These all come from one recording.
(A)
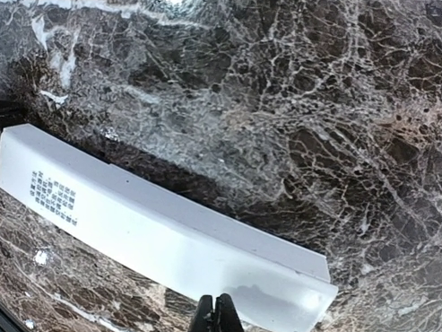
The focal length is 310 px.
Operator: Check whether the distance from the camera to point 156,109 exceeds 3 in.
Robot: Yes
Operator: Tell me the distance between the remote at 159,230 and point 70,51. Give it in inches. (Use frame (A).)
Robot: 3.6 in
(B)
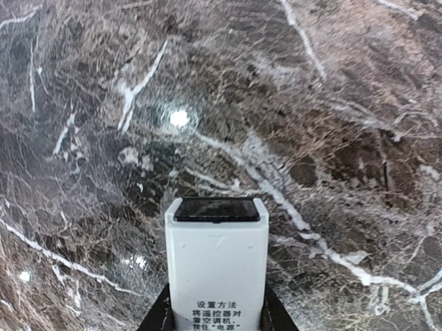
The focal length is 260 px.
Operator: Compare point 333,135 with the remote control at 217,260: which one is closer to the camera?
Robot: The remote control at 217,260
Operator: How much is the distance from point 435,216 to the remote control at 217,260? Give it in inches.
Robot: 5.5 in
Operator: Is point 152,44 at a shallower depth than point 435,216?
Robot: No
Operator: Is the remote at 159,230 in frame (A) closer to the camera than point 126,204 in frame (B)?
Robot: Yes
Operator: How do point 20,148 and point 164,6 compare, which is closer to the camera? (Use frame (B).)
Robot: Point 164,6
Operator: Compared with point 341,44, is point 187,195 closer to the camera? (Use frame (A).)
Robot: No
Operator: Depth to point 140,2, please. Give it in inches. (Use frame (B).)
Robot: 6.7 in
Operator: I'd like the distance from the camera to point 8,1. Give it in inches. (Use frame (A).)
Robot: 4.8 in
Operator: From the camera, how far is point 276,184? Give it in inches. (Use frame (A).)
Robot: 4.7 in
